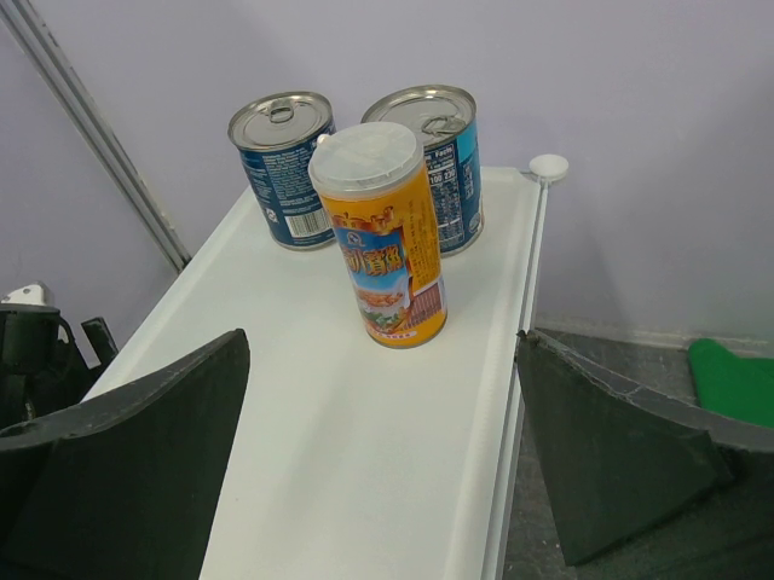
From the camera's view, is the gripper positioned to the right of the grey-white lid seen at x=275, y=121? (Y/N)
Y
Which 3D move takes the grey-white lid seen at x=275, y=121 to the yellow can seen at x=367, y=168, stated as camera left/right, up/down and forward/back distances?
right by 3.2in, then down by 2.9in, then back by 5.2in
